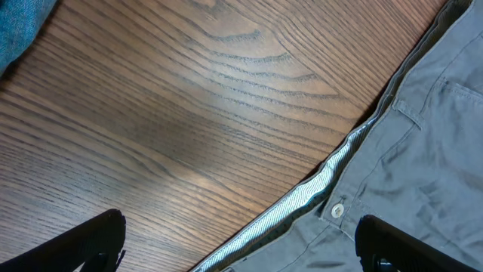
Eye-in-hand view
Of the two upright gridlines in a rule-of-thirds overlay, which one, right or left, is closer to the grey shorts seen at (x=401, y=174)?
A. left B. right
B
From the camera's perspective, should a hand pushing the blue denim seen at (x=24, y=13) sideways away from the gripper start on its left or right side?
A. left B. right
B
